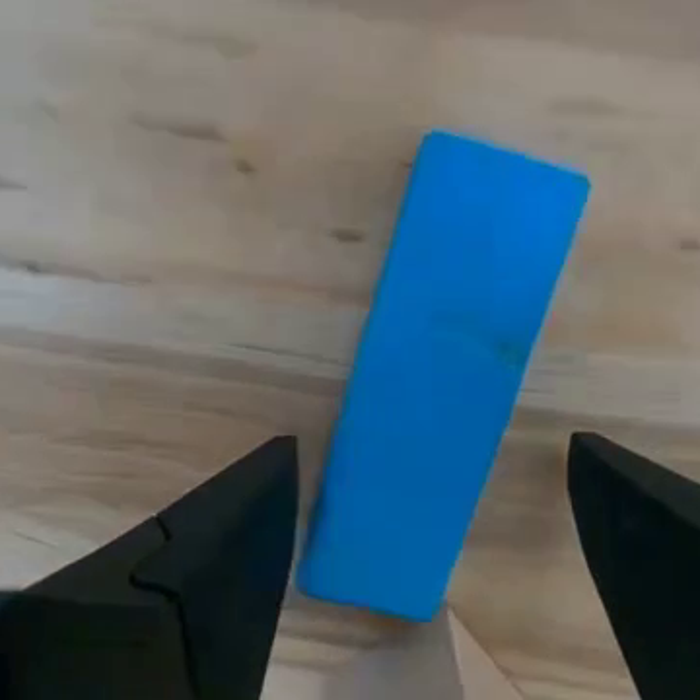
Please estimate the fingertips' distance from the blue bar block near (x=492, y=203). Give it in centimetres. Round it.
It's 4cm.

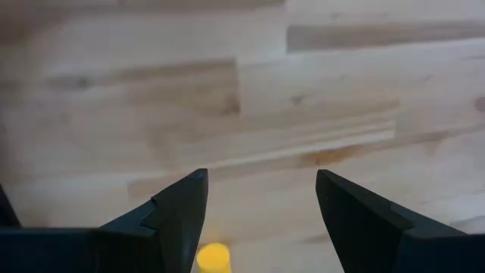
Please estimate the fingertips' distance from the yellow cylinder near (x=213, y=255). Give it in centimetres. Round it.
It's 15cm.

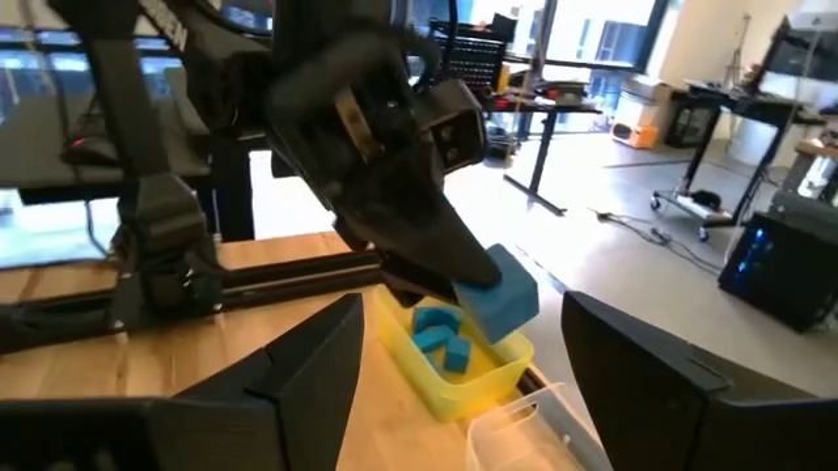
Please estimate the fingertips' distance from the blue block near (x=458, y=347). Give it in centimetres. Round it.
It's 44cm.

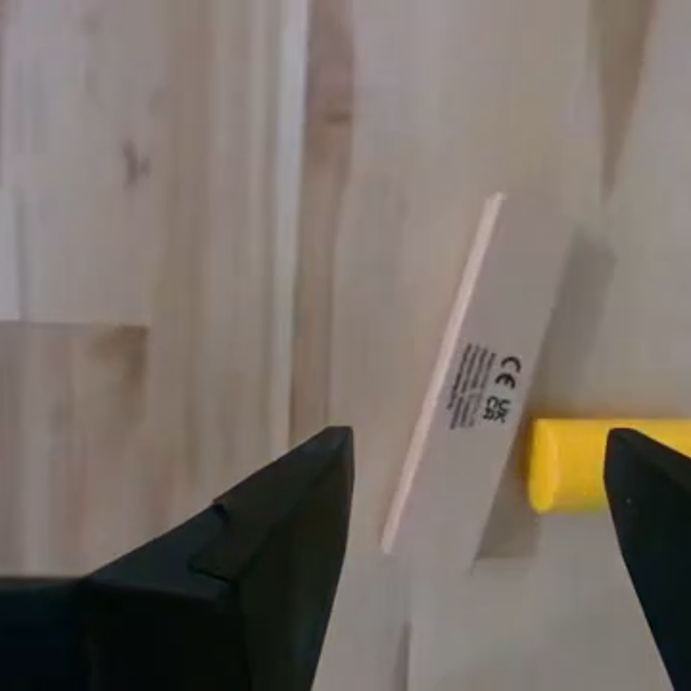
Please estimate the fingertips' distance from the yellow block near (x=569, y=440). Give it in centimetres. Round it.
It's 10cm.

